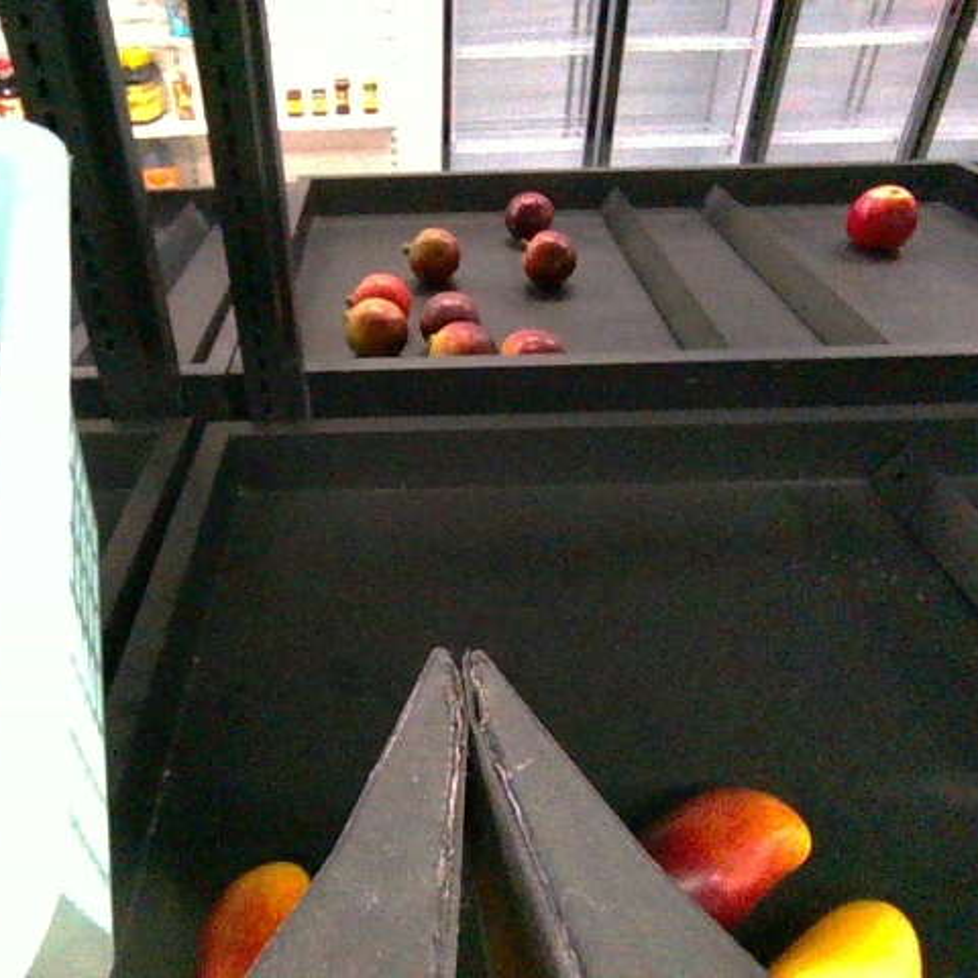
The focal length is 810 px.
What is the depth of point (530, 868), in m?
0.067
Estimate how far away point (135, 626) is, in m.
0.584
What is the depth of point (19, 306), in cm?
23.6
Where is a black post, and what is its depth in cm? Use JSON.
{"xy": [231, 35], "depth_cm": 63.0}
